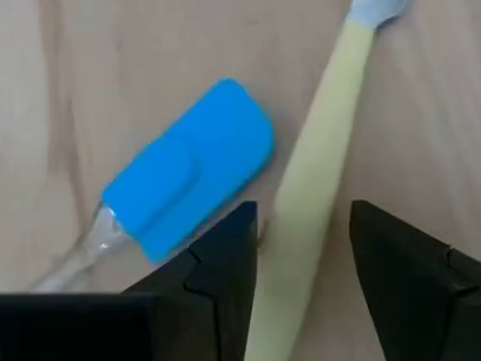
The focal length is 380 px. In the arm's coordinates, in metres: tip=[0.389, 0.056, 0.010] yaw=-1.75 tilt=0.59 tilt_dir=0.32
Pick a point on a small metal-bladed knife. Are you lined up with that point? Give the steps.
Small metal-bladed knife: at (317, 190)
Going straight down, the gripper lands at: (305, 216)
Offset right in the picture ≈ 0.004 m
Offset up in the picture ≈ 0.008 m
Picture right, in the arm's axes = (cos(yaw), sin(yaw)) = (cos(-1.75), sin(-1.75)) = (-0.178, -0.984)
Picture up, in the arm's axes = (-sin(yaw), cos(yaw)) = (0.984, -0.178)
Move = offset right × picture right + offset up × picture up = 0.004 × (-0.178, -0.984) + 0.008 × (0.984, -0.178) = (0.007, -0.005) m
Goal = tip + move = (0.389, 0.056) + (0.007, -0.005) = (0.396, 0.051) m
Distance to move = √(0.007² + (-0.005)²) = 0.009 m
Lined up (within 0.02 m)? 0.009 < 0.02, so yes
